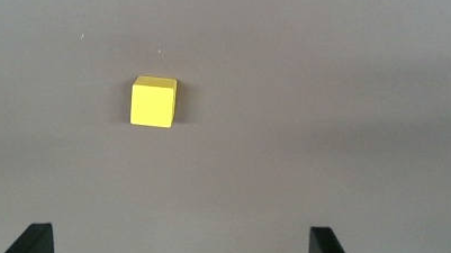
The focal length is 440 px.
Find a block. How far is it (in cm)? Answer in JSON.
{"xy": [154, 101], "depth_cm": 52.3}
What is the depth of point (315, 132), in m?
0.58
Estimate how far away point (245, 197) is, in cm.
60.2
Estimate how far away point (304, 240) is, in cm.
61.7
